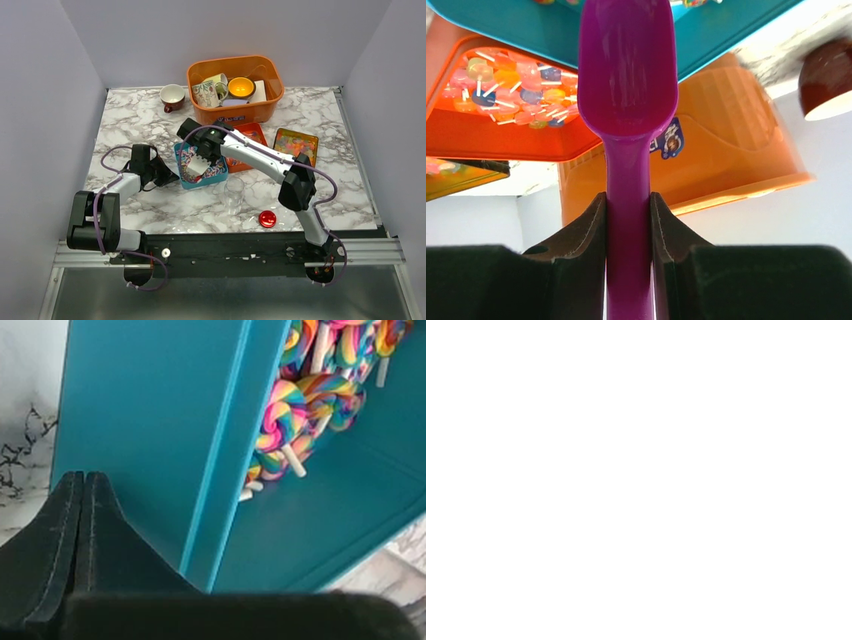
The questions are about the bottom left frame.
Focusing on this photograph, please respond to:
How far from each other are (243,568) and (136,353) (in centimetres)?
9.7

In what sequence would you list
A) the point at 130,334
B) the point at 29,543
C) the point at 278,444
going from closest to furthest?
1. the point at 29,543
2. the point at 130,334
3. the point at 278,444

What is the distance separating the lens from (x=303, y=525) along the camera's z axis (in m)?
0.23

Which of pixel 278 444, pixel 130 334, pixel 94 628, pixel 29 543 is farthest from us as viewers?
pixel 278 444

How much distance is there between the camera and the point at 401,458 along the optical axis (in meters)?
0.28

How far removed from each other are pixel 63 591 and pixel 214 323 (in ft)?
0.19

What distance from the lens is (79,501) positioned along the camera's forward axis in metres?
0.12

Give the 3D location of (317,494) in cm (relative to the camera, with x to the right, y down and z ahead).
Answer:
(4.1, 0.5, 25.0)

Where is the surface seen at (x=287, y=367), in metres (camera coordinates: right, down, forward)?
(0.026, -0.040, 0.210)

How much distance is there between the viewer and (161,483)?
13.0cm

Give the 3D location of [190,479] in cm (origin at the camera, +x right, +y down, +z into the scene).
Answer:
(-0.5, 0.0, 12.4)

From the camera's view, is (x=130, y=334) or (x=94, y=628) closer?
(x=94, y=628)

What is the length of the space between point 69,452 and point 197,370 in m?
0.06

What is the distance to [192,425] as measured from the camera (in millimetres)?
120

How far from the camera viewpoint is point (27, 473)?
0.525 ft

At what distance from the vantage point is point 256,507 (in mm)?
231

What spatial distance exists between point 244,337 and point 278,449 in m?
0.11

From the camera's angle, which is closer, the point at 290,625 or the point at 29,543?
the point at 290,625

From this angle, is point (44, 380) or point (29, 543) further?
point (44, 380)

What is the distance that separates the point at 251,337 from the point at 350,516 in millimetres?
149

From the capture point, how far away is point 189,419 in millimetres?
121

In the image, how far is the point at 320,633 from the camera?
3.5 centimetres
